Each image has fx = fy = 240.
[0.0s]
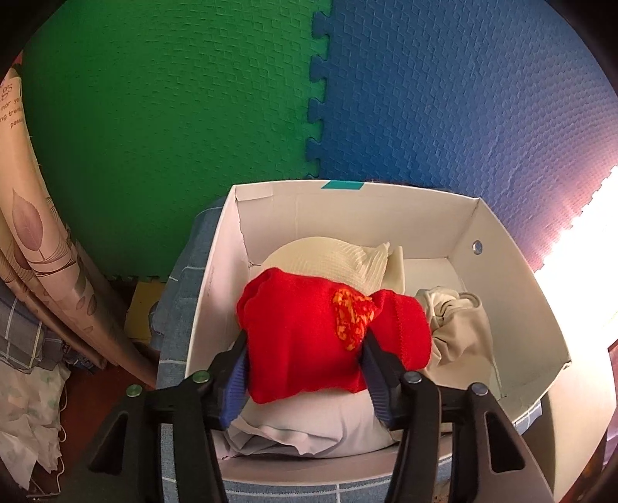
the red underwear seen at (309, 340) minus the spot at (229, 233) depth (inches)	-3.7
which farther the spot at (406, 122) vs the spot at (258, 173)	spot at (258, 173)
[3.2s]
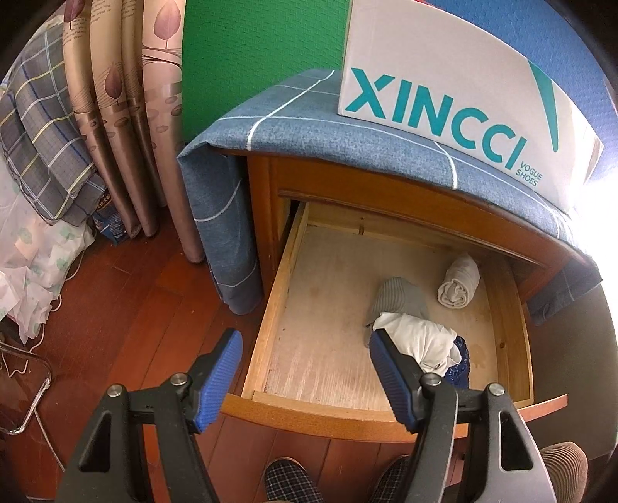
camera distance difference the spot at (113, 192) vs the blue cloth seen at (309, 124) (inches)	14.8
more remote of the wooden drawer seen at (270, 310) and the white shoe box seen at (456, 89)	wooden drawer
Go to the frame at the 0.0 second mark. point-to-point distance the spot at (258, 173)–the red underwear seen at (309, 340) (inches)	14.6
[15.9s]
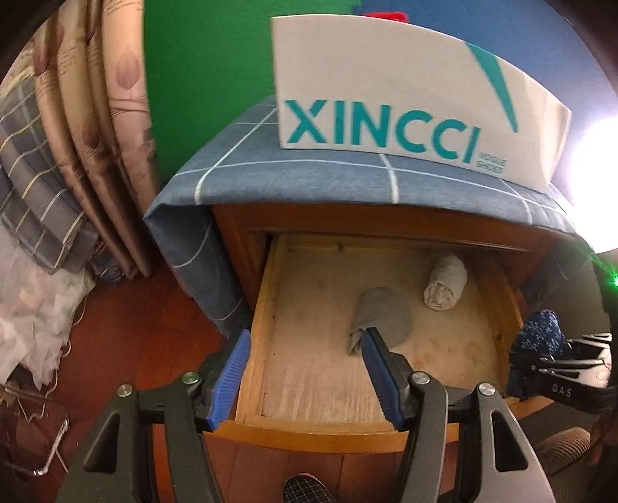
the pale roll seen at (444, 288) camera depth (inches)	11.4
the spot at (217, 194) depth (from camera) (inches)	5.4
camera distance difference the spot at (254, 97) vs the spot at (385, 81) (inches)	13.2
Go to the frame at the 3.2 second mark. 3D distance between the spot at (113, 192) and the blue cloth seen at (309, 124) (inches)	27.1
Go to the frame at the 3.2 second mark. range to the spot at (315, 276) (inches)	13.1
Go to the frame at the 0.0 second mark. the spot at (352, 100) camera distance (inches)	11.8
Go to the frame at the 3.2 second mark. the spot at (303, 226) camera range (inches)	12.9
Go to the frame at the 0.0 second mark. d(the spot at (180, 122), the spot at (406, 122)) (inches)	14.9
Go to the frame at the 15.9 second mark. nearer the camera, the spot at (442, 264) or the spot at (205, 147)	spot at (205, 147)
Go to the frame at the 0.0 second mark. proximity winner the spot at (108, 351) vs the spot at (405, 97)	spot at (405, 97)
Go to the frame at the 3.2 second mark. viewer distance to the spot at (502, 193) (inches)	4.6
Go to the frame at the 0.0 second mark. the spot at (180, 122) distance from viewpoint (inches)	11.9
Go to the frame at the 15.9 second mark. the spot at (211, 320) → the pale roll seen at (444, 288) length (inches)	13.3
